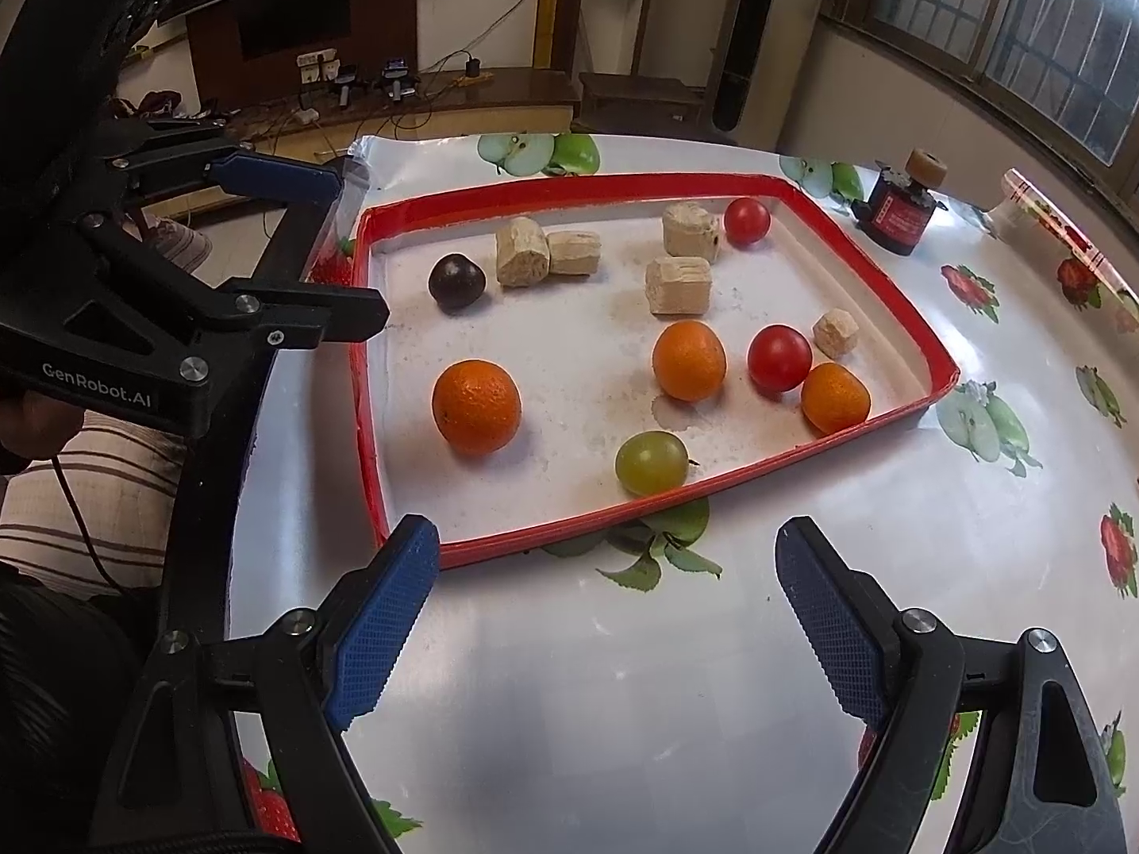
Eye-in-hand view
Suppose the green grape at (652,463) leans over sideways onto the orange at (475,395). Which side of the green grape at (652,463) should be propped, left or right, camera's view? Left
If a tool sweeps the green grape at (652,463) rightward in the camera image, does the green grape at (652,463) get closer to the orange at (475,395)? No
